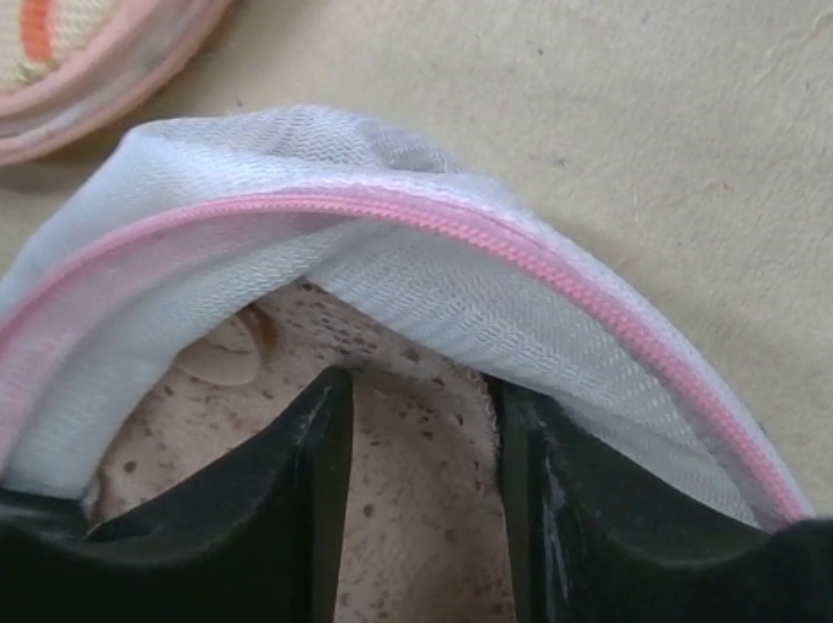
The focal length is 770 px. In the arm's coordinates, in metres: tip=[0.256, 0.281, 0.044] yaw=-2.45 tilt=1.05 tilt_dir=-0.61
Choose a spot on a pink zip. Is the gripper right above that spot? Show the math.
Pink zip: pixel (445, 220)
Going straight down, the gripper lands at: (422, 383)
Offset right in the picture ≈ 0.024 m
Offset up in the picture ≈ 0.021 m
Picture right, in the arm's axes = (cos(yaw), sin(yaw)) = (cos(-2.45), sin(-2.45)) = (-0.770, -0.638)
Picture up, in the arm's axes = (-sin(yaw), cos(yaw)) = (0.638, -0.770)
Move = offset right * picture right + offset up * picture up = 0.024 * (-0.770, -0.638) + 0.021 * (0.638, -0.770) = (-0.005, -0.031) m
New position = tip + move = (0.256, 0.281) + (-0.005, -0.031) = (0.251, 0.250) m
Length of the move = sqrt((-0.005)^2 + (-0.031)^2) = 0.031 m
Lined up (within 0.02 m)? 0.031 >= 0.02, so no
